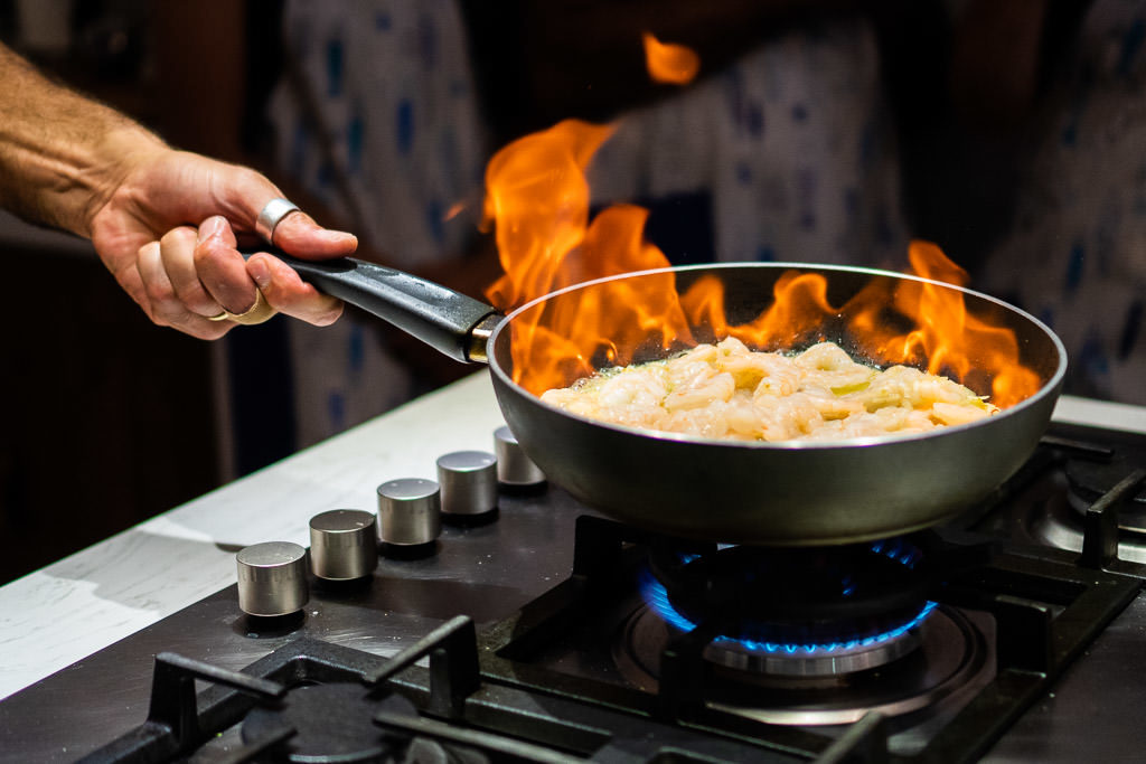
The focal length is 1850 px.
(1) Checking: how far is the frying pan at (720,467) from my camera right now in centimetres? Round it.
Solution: The frying pan at (720,467) sits about 82 cm away.
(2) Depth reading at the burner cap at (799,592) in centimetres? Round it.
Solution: Maybe 88 cm.
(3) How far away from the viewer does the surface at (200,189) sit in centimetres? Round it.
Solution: 122 cm from the camera.
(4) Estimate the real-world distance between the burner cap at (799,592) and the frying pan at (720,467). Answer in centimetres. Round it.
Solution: Around 10 cm, point to point.
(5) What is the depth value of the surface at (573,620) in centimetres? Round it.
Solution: That's 97 cm.
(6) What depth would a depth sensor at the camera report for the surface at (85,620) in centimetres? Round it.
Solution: Roughly 102 cm.
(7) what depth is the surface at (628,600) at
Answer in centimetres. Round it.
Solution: Close to 100 cm.
